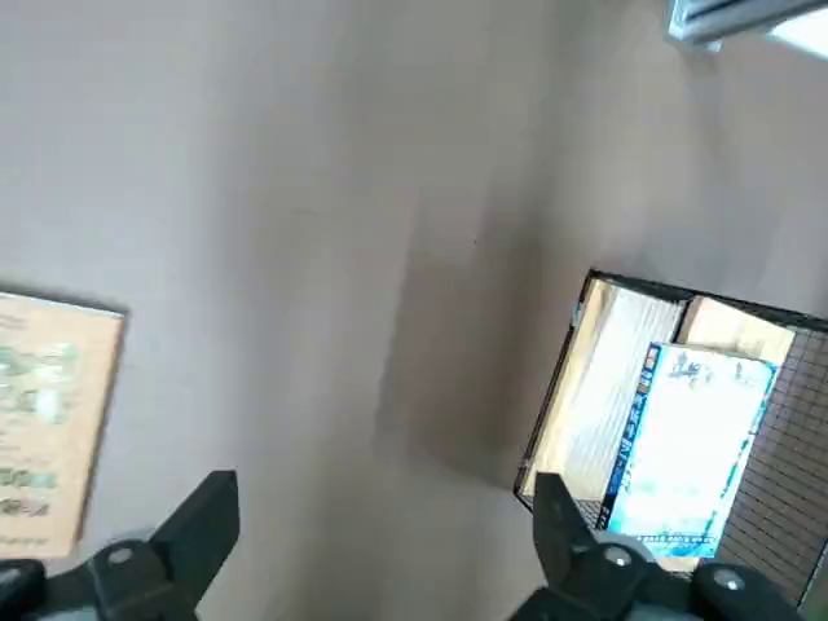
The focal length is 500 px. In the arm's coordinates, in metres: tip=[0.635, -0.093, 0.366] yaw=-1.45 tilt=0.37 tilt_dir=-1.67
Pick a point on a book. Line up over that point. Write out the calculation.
Book: pixel (700, 400)
Where the gripper would land: (282, 299)
Gap right in the picture ≈ 0.382 m
Gap up in the picture ≈ -0.100 m
Picture right, in the arm's axes = (cos(yaw), sin(yaw)) = (cos(-1.45), sin(-1.45)) = (0.121, -0.993)
Picture up, in the arm's axes = (-sin(yaw), cos(yaw)) = (0.993, 0.121)
Move = gap right * picture right + gap up * picture up = 0.382 * (0.121, -0.993) + (-0.100) * (0.993, 0.121) = (-0.053, -0.391) m
Goal = tip + move = (0.635, -0.093) + (-0.053, -0.391) = (0.582, -0.484) m
Distance to move = sqrt((-0.053)^2 + (-0.391)^2) = 0.395 m
Lined up to begin with (within 0.02 m)? 0.395 >= 0.02, so no
